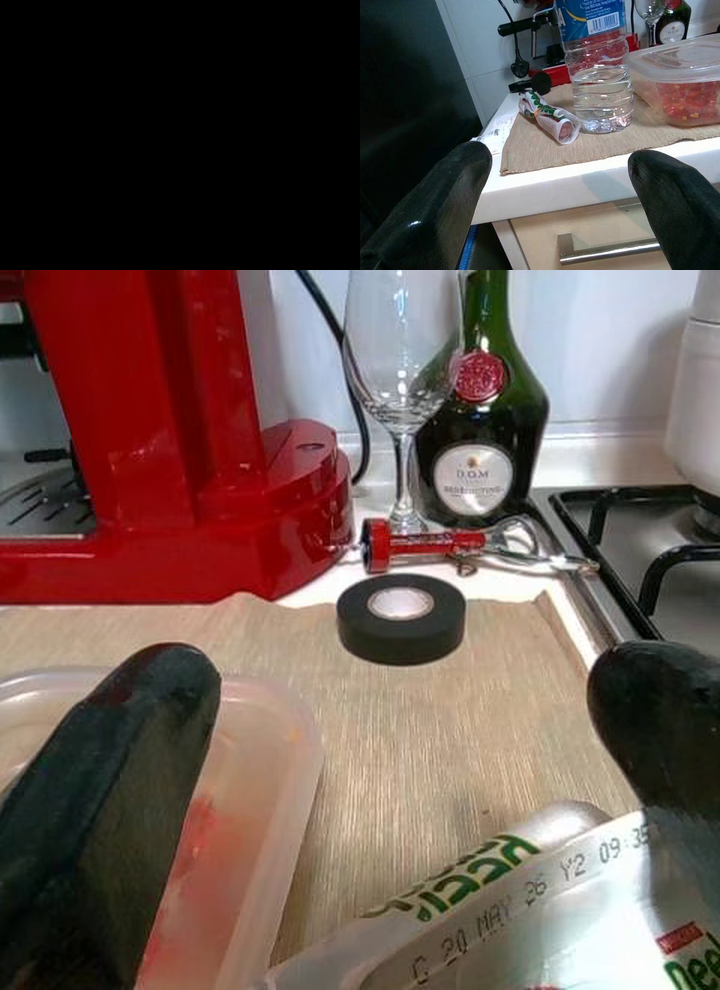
The range from the camera to pixel column 689, row 51 is 10.9 inches.
The front-to-back separation from pixel column 464, row 159 back to pixel column 570, row 235 is 6.2 inches.
The z-distance from the camera to the bottle near column 597, row 74 is 8.5 inches.
The straight-line distance between pixel column 587, row 106 and the bottle near column 597, row 74 is 1.3 inches.
